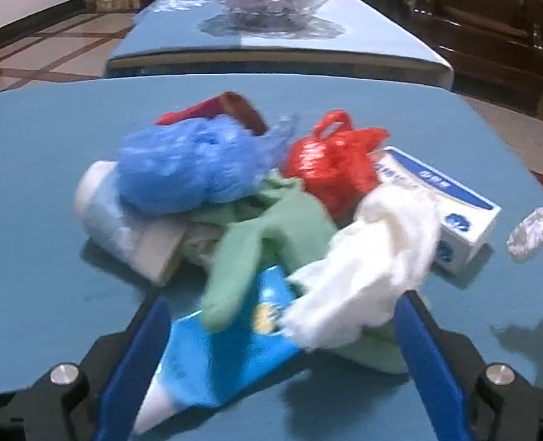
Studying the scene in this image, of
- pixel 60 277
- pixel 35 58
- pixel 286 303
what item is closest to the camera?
pixel 286 303

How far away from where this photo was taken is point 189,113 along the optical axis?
0.799 feet

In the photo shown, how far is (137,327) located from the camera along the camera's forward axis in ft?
0.305

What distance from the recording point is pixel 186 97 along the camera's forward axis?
422 millimetres

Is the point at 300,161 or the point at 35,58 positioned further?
the point at 35,58

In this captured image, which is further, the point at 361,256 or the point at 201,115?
the point at 201,115

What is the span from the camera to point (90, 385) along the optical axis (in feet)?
0.237

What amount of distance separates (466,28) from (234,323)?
2023 mm

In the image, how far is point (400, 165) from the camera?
0.899 feet

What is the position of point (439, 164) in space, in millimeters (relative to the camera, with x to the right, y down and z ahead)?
(157, -52, 340)

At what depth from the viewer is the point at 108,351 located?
8.3 cm

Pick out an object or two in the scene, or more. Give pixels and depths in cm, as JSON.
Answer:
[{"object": "white cylinder", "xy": [110, 217], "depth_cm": 22.0}, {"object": "blue tube", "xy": [218, 356], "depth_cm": 17.9}, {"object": "blue bag", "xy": [180, 165], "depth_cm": 20.0}, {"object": "green glove", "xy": [263, 242], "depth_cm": 20.5}]

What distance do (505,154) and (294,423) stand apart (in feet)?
1.157

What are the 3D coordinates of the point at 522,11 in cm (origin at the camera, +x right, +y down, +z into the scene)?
(150.5, -124.1, 173.5)

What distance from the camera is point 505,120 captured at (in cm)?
160.6

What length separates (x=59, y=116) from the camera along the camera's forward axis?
39.4cm

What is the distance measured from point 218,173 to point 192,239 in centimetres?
4.2

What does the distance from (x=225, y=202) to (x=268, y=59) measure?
435 mm
